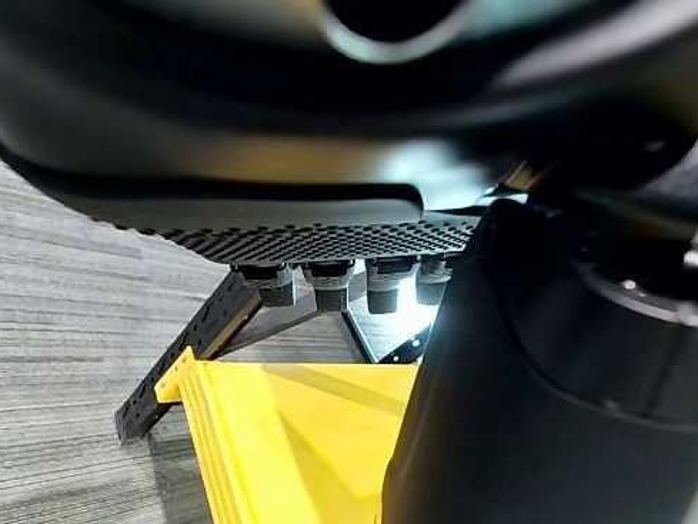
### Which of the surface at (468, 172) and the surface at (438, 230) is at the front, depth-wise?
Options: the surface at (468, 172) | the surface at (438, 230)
the surface at (468, 172)

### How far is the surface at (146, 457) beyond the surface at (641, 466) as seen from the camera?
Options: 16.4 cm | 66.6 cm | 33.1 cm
66.6 cm

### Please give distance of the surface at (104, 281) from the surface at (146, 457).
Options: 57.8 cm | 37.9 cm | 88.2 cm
37.9 cm

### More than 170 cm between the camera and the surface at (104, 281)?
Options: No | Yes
No

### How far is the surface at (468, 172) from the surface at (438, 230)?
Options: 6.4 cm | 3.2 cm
3.2 cm

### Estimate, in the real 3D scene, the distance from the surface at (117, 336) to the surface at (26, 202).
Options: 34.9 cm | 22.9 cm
34.9 cm

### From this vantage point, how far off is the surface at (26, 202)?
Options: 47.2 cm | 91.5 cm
91.5 cm

